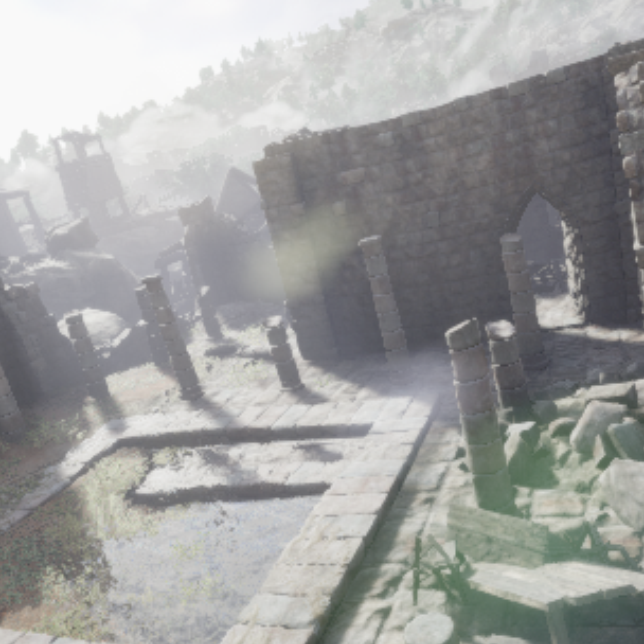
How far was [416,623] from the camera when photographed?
7684mm

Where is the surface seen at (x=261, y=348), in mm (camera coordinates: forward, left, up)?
(23574, 2040, -921)

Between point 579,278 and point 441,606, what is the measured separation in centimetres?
1185

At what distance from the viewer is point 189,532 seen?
13.6 metres

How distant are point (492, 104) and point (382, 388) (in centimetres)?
814

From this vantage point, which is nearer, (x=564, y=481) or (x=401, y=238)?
(x=564, y=481)

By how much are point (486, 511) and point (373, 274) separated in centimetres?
853

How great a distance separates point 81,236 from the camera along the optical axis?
39117 millimetres

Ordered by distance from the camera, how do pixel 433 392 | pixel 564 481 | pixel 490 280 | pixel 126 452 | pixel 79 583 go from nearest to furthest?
pixel 564 481
pixel 79 583
pixel 433 392
pixel 126 452
pixel 490 280

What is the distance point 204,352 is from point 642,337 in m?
15.8

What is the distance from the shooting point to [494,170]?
18432 millimetres

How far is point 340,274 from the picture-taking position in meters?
21.1

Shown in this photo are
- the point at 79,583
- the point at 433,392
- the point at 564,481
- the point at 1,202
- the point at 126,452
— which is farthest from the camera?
the point at 1,202

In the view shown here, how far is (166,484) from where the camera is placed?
1622cm

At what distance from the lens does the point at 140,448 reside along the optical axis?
1822cm

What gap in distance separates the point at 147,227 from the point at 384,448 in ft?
151

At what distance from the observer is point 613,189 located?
17406 mm

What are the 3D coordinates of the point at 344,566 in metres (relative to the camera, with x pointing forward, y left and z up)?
(10.13, -0.35, -3.66)

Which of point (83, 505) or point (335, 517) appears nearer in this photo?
point (335, 517)

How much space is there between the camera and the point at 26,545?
14318 millimetres

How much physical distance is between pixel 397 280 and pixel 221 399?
638cm

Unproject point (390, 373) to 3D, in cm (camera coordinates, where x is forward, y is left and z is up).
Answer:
(1824, -190, -140)

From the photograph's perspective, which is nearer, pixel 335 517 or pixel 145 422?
pixel 335 517
